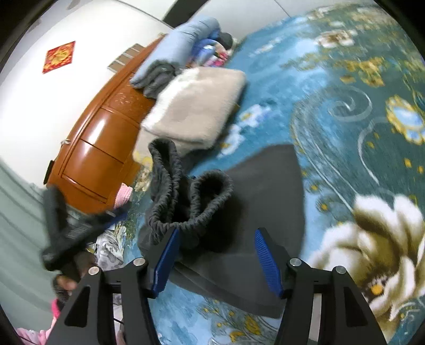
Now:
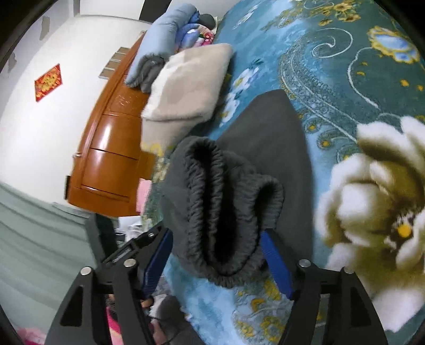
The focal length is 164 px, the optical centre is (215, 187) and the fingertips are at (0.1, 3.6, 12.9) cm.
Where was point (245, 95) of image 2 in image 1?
[251, 133]
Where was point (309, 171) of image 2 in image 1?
[303, 229]
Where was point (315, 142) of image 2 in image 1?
[314, 203]
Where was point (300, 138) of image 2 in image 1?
[300, 195]
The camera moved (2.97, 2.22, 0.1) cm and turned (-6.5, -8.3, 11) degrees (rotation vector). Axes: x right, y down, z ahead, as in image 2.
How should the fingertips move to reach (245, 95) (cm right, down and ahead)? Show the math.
Same point in image 1: (251, 133)
Lens distortion: too large to triangulate
Depth by eye ≈ 28.0 cm
Right of the camera ≈ 5.8 cm
Down from the camera ≈ -18.0 cm
From the fingertips = (right, down, depth) − fingertips = (5.8, -18.0, 28.0) − (0.1, 3.6, 12.9) = (5.7, -21.6, 15.1) cm
Between the fingers? no
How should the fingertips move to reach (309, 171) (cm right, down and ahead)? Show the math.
Same point in image 1: (303, 229)
Lens distortion: too large to triangulate
Depth by eye ≈ 12.8 cm
Right of the camera ≈ 8.3 cm
Down from the camera ≈ -1.4 cm
From the fingertips = (right, down, depth) − fingertips = (8.3, -1.4, 12.8) − (0.1, 3.6, 12.9) = (8.2, -5.0, -0.1) cm
Between the fingers? no
